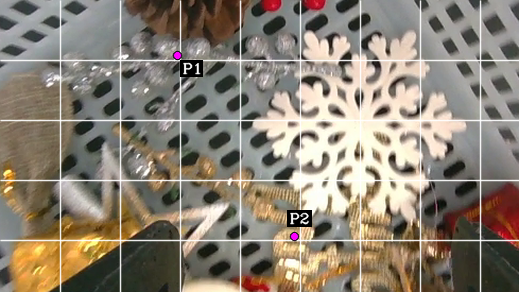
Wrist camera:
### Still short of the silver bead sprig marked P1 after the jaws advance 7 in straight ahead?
no

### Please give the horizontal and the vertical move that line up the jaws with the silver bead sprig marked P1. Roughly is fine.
left: 2 in and up: 1 in

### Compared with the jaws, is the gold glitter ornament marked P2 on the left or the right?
left

